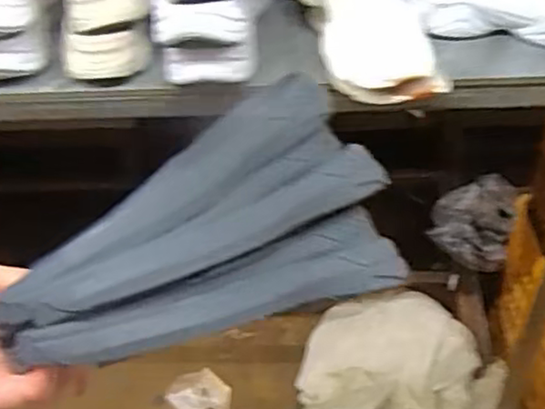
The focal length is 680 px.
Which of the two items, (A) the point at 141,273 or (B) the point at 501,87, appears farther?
(B) the point at 501,87

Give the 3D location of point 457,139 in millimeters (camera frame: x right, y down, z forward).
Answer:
(439, -154, 1626)

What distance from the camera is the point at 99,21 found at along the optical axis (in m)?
0.729

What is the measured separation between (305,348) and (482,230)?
0.487 metres

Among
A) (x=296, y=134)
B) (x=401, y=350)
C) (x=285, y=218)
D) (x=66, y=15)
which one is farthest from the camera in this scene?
(x=401, y=350)

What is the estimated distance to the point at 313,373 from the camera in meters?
1.525

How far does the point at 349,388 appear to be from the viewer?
145.0 cm

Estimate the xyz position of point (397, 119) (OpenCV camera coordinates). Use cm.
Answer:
(29.9, -20.4, 163.3)

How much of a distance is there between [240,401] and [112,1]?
1.066 meters

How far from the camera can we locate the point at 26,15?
731mm

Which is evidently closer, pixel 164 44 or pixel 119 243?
pixel 119 243

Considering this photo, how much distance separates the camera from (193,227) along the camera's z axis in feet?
1.264

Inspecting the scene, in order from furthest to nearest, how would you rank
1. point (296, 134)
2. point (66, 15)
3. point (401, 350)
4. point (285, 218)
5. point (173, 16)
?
point (401, 350), point (66, 15), point (173, 16), point (296, 134), point (285, 218)

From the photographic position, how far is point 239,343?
1638 mm

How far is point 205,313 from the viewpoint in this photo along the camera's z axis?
1.231 feet

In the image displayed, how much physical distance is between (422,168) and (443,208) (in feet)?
0.477

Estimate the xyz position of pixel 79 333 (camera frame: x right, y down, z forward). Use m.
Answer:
(-0.100, 0.067, 0.351)

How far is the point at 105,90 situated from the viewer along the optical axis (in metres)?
0.766

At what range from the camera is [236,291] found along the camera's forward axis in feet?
1.289

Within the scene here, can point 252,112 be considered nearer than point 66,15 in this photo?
Yes

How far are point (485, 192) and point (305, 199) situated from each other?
1242mm

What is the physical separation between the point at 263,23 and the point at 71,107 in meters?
0.275

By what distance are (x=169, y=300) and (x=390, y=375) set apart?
3.832 feet
